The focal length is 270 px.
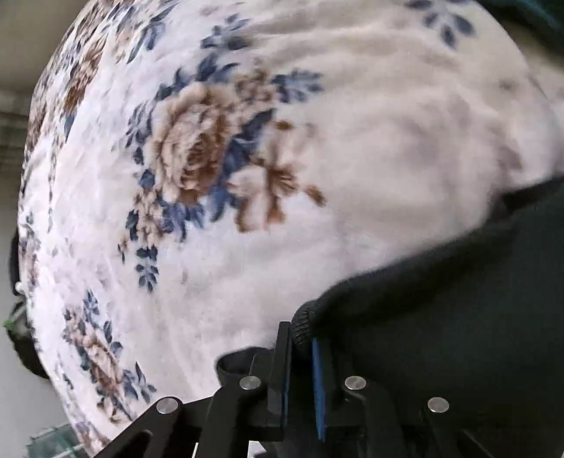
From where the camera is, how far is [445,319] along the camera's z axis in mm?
120

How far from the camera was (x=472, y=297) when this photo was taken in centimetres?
12.2

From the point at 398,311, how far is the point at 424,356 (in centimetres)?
3.1

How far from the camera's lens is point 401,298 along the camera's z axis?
121mm

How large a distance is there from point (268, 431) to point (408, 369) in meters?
0.09

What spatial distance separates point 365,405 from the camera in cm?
5.9

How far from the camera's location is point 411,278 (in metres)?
0.12

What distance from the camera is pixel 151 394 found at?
0.24m

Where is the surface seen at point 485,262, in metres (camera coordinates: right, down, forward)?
(0.119, 0.016, 0.125)

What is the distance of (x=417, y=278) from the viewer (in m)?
0.12

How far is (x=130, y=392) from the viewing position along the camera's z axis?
0.845 feet

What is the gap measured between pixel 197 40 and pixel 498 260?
33.7 cm

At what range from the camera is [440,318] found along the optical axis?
121 millimetres

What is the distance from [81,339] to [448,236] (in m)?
0.47

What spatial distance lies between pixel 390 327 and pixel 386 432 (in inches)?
3.08

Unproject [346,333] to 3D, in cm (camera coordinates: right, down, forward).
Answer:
(3.1, 5.0, 12.0)

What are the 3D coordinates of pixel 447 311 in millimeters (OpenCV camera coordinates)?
(90, 43, 121)

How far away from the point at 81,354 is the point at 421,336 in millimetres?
457

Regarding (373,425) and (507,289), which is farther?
(507,289)
